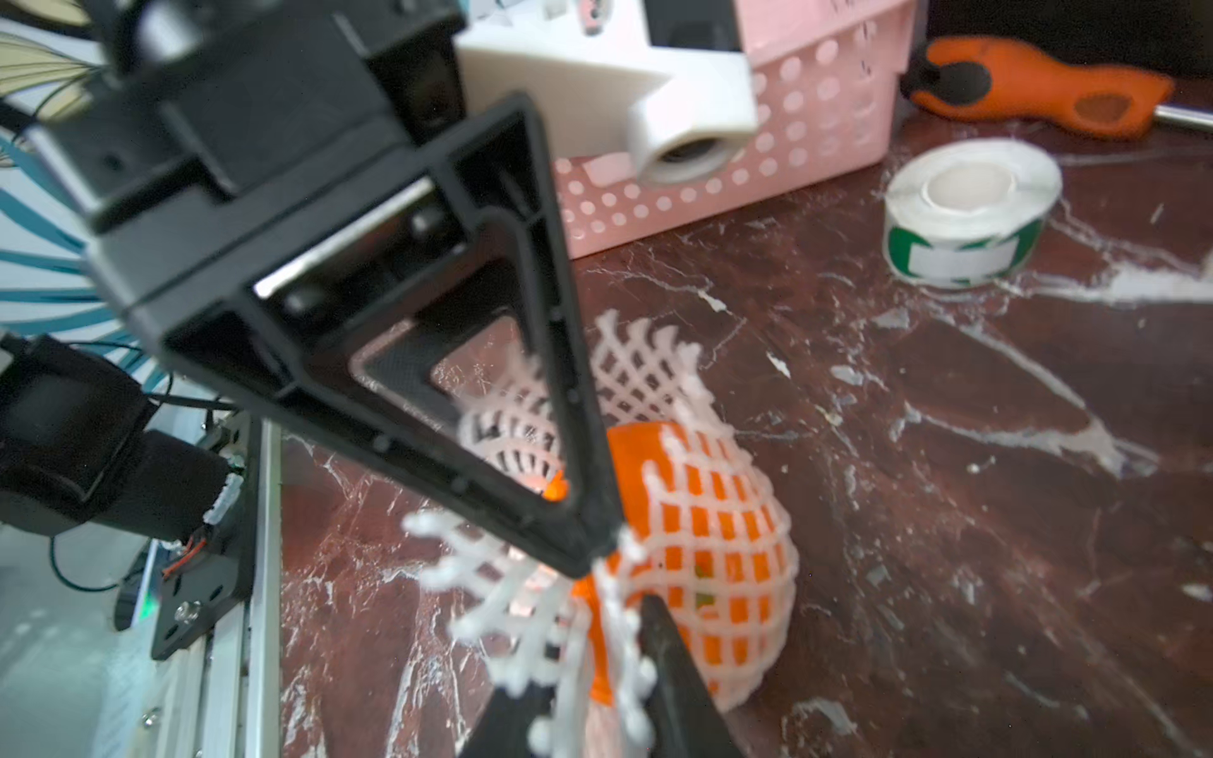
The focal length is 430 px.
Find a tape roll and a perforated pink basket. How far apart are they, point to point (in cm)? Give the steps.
Tape roll: pixel (970, 198), depth: about 17.4 cm
Perforated pink basket: pixel (827, 51), depth: about 18.9 cm
Difference across the image: about 8.4 cm
Depth difference = 18.9 - 17.4 = 1.5 cm
Total distance = sqrt(difference across the image^2 + depth difference^2) = sqrt(8.4^2 + 1.5^2) = 8.5 cm
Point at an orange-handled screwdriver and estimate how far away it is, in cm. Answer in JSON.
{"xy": [970, 77], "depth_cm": 20.5}
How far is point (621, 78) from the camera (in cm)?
9.5
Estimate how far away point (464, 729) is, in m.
0.18
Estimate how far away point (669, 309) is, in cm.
24.6
